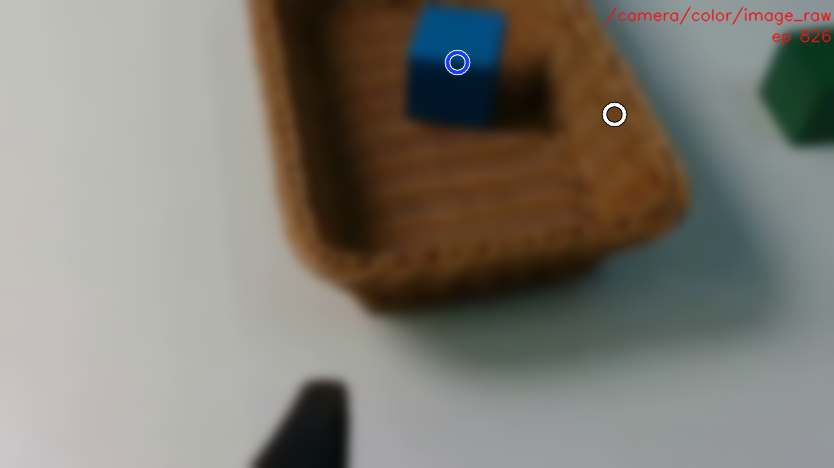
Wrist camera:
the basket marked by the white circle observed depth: 482 millimeters
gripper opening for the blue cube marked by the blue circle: 52 millimeters
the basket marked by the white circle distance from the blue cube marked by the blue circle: 91 millimeters
